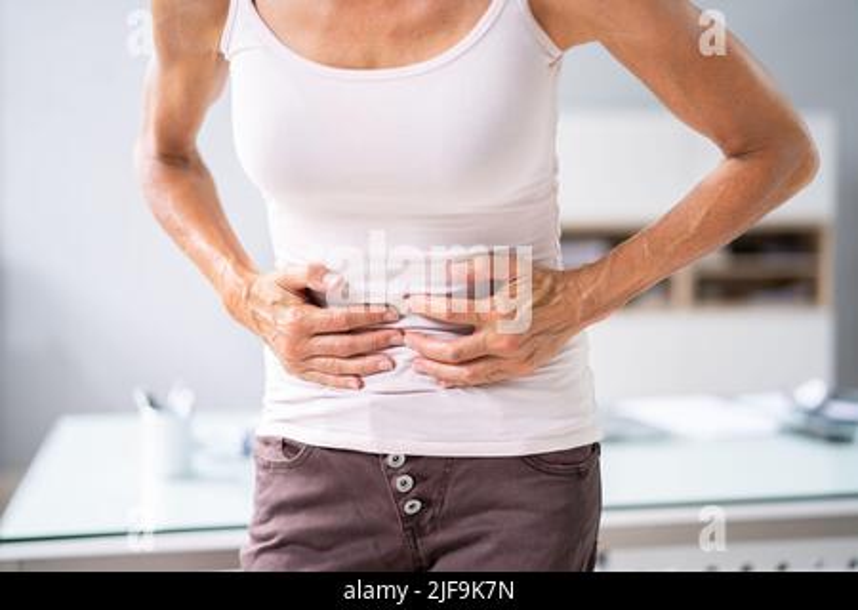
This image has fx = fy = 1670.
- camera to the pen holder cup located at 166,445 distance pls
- around 2.4 m
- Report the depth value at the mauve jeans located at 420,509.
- around 1.6 m
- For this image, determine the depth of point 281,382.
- around 1.7 m
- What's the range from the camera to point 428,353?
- around 1.6 m
